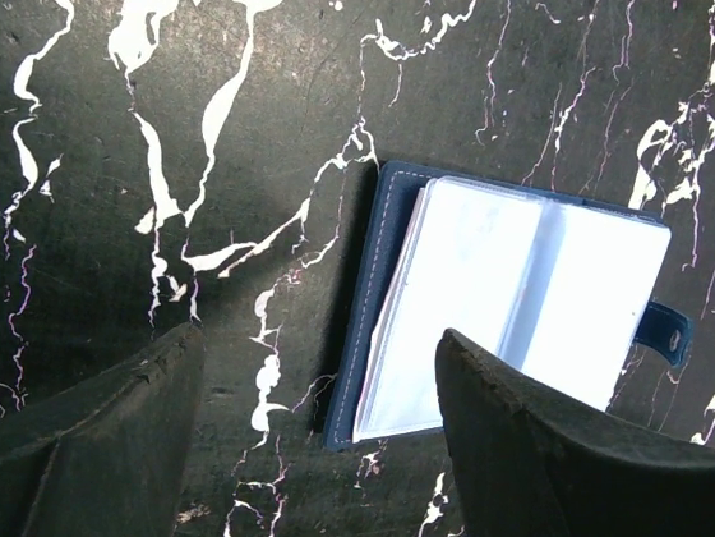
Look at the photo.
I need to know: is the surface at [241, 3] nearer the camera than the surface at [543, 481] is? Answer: no
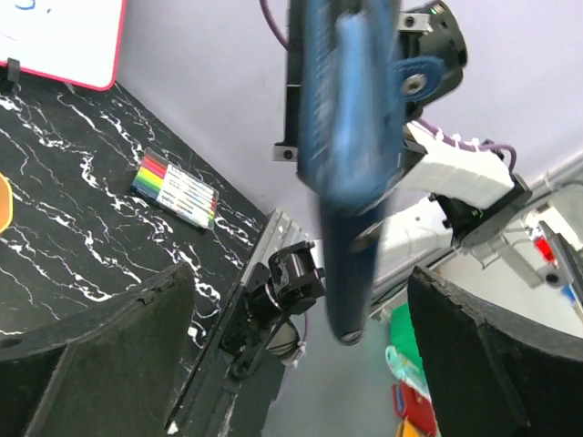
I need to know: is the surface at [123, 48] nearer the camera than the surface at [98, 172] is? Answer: no
